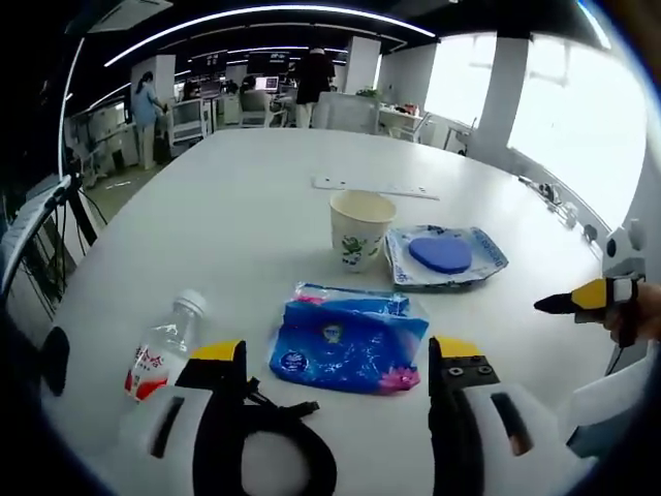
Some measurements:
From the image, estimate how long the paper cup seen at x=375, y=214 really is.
92mm.
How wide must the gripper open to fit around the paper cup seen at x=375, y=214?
57mm.
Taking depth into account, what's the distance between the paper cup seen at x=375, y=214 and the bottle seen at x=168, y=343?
245mm.
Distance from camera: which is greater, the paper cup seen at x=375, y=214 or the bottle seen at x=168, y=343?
The paper cup.
